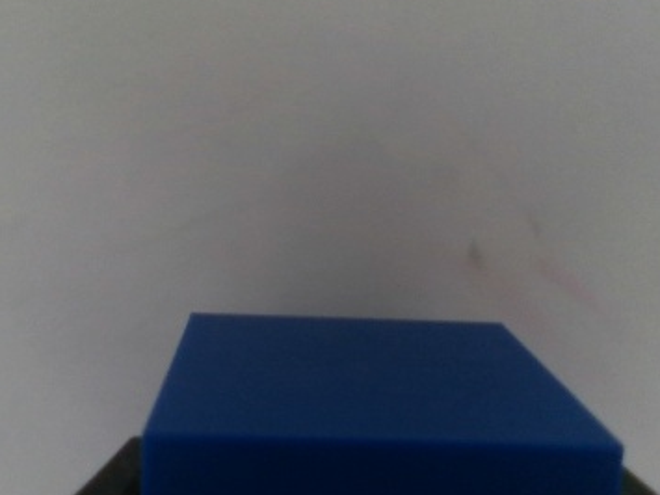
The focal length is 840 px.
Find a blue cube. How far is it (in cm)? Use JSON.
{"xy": [383, 464], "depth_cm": 9.9}
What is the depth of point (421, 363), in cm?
13.3
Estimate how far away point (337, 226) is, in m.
0.179
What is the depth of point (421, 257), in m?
0.181
